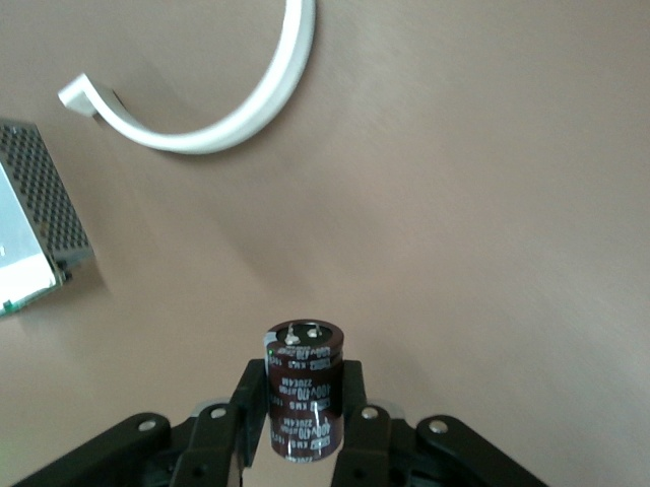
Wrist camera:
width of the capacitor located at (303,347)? 2.6 centimetres.
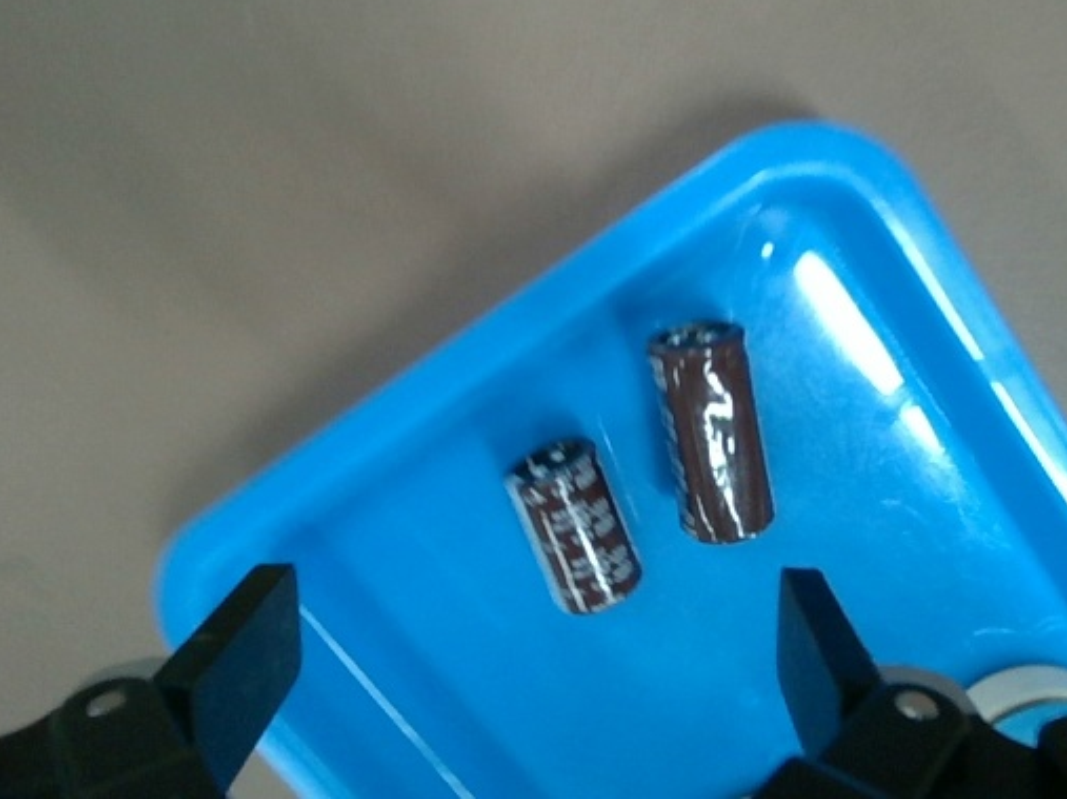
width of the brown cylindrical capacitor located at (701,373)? 2.5 centimetres.
